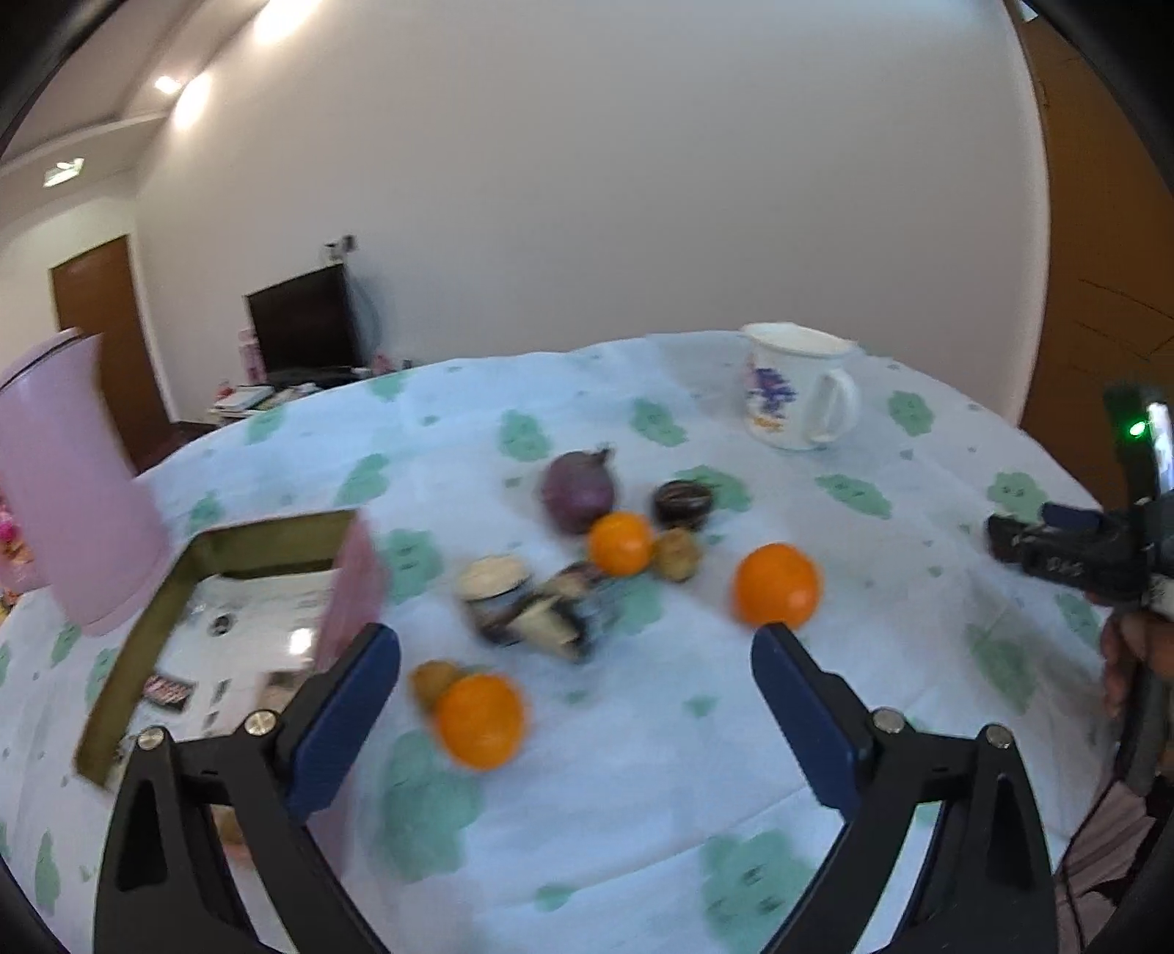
camera depth of the white mug (centimeters):
32.6
farther target (the small jar, the purple onion):
purple onion
more distant of the kiwi / the small brown fruit:
kiwi
camera-to-orange distance (centimeters):
14.9
the open box depth (from camera) (centimeters):
21.1
